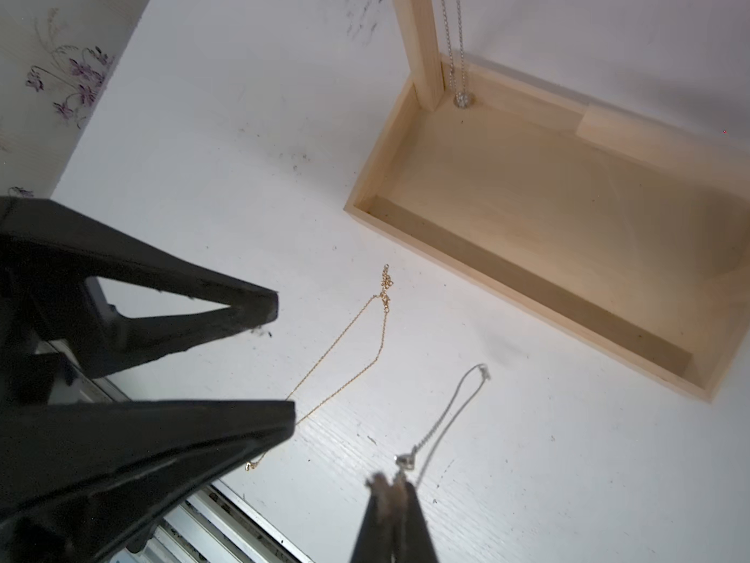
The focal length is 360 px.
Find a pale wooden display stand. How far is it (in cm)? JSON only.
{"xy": [630, 228], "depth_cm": 29.7}
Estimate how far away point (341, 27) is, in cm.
38.1
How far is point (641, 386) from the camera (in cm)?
28.6
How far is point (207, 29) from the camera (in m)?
0.42
